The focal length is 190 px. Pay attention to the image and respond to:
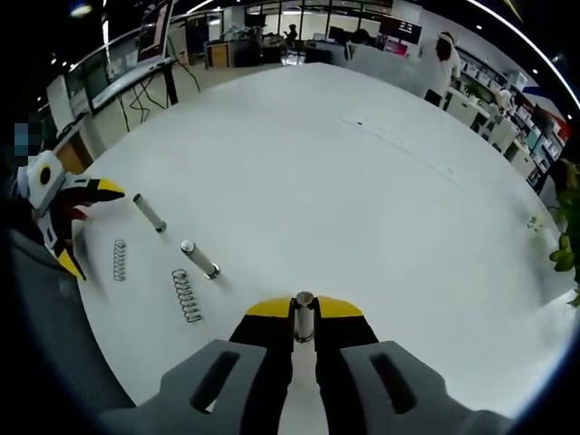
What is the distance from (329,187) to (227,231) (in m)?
0.14

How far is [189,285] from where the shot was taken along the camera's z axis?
0.527 ft

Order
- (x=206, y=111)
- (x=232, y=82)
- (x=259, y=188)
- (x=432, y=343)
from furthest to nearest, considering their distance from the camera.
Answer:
(x=232, y=82)
(x=206, y=111)
(x=259, y=188)
(x=432, y=343)

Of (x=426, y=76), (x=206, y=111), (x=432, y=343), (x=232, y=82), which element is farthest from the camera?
(x=426, y=76)

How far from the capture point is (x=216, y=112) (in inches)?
14.79

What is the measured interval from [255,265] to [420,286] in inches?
7.08

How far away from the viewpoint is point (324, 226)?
0.21 metres

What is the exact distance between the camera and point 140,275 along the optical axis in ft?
0.52

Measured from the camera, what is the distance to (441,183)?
27.4 centimetres

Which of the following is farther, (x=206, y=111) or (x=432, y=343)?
(x=206, y=111)

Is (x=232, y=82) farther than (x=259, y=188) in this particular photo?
Yes

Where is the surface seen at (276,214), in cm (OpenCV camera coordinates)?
(-2.3, -0.1, 21.7)

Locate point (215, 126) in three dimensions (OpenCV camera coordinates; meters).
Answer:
(-0.166, -0.181, 0.336)

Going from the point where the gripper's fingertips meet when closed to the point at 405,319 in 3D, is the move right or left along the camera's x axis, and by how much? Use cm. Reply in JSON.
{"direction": "right", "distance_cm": 10.4}

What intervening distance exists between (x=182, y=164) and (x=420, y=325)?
0.39 m

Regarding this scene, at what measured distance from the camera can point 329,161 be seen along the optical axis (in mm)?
278

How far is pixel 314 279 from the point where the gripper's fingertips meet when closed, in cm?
5.1

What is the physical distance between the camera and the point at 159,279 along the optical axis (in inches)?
6.28

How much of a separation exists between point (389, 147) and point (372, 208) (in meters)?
0.17

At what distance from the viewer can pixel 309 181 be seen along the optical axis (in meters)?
0.25

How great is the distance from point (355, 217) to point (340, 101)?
38.2 cm

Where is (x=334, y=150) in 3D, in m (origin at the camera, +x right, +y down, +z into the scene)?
(0.062, -0.105, 0.296)

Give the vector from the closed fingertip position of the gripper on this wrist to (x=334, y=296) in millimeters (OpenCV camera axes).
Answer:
(31, 14, 39)

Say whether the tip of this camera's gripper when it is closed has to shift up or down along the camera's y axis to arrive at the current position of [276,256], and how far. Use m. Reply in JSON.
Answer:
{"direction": "up", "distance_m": 0.021}

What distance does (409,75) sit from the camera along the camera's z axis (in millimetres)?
673

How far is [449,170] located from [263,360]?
44.0cm
